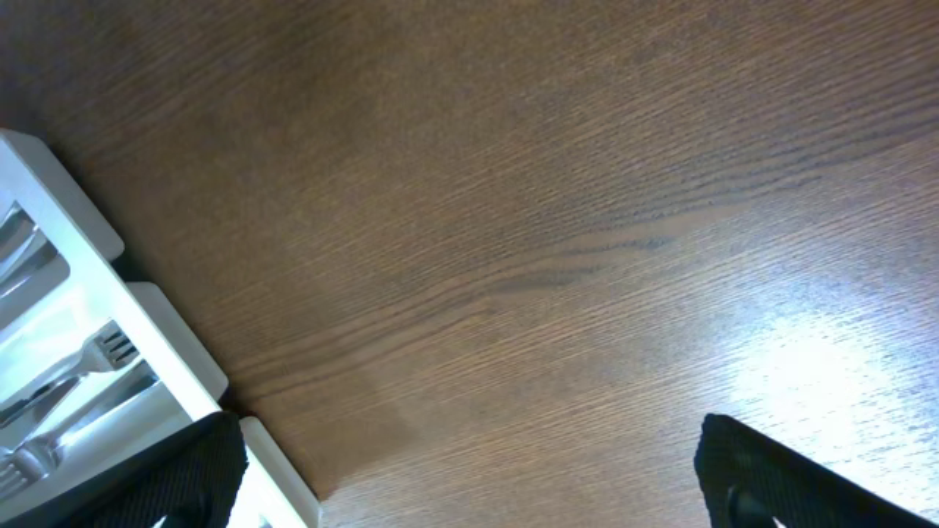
Give the two-axis move, ignoring depth, that centers the gripper on the fork @ column 31, row 461. (in mm) Just the number. Count left and down as positive.
(+304, +193)
Forward distance along the tool axis, fingertips to the fork @ column 31, row 461 (mm)? Just the number.
169
